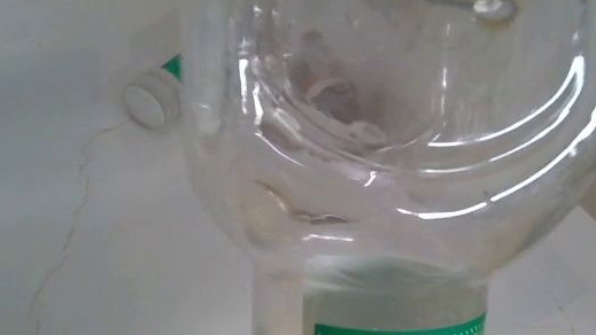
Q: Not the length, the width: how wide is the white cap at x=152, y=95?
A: 1.9in
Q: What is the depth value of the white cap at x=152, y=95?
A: 13.5in
